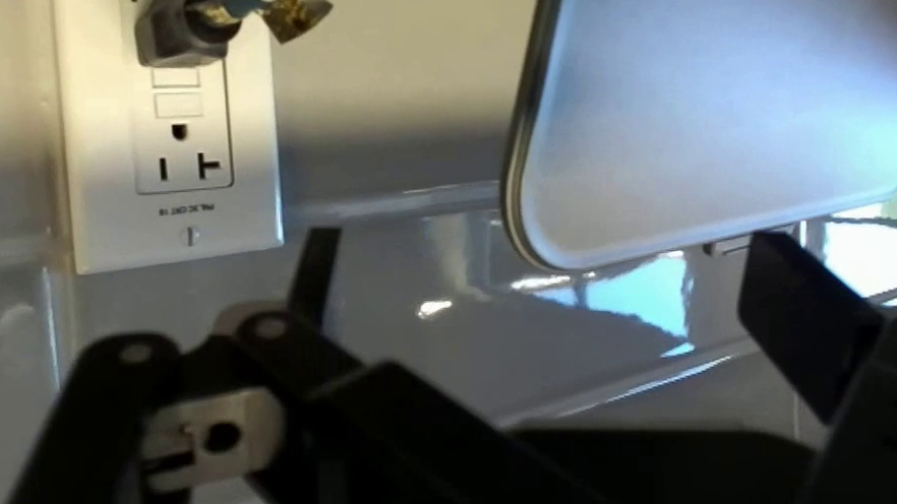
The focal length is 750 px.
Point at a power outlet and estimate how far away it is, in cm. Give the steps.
Location: (171, 127)
Edge pixels: (60, 92), (272, 74)
Apparent span = sqrt((272 - 60)^2 + (92 - 74)^2) = 213 px
True span ≈ 6.9 cm
Depth = focal length * true span / apparent span = 750 * 6.9 / 213 = 24.3 cm
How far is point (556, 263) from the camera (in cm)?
18.5
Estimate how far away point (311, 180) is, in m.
0.281
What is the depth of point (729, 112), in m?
0.207
